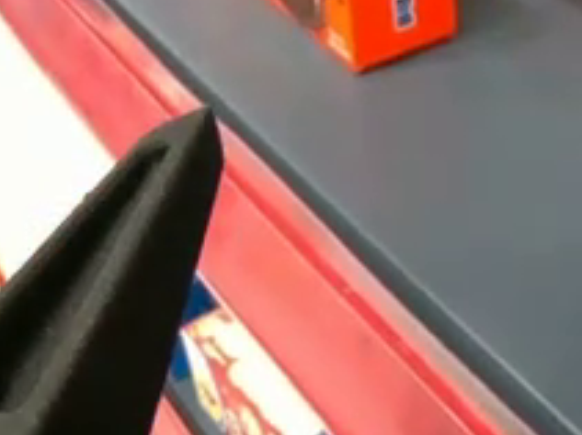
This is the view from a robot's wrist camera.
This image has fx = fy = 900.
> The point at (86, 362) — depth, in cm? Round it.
9cm
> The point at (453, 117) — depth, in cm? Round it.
29cm
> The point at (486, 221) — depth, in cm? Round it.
26cm
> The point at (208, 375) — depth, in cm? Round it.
66cm
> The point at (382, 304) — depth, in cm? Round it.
25cm
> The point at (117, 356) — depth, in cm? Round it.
10cm
